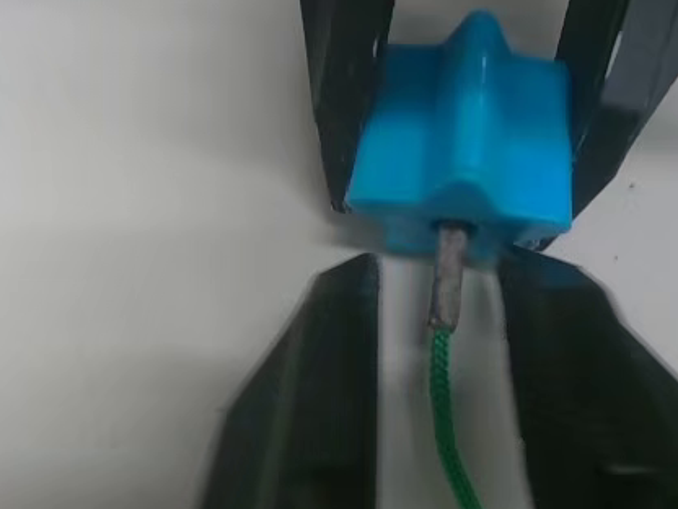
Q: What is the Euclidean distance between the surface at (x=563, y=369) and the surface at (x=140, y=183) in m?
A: 0.08
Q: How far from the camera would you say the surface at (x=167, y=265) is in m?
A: 0.11
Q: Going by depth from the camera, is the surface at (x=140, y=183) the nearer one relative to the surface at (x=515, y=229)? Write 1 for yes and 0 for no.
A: 0
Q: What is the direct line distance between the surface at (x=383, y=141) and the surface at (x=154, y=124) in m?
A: 0.05
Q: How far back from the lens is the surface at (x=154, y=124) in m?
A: 0.12
